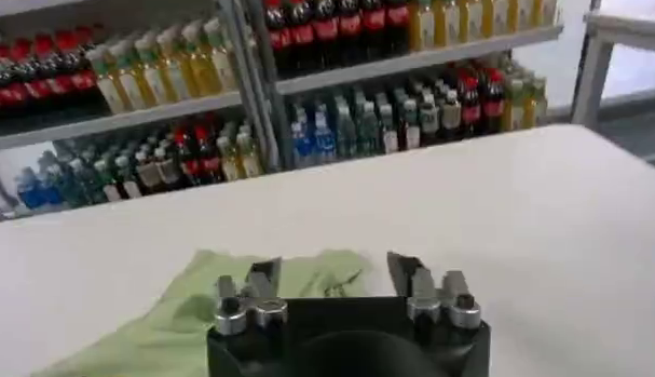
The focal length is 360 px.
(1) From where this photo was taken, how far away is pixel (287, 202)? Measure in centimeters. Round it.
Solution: I'd say 41 centimeters.
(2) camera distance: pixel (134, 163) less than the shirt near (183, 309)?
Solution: no
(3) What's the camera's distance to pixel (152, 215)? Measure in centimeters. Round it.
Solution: Roughly 44 centimeters.
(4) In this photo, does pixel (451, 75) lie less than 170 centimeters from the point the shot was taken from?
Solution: yes
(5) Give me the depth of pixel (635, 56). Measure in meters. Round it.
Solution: 1.84 meters from the camera.
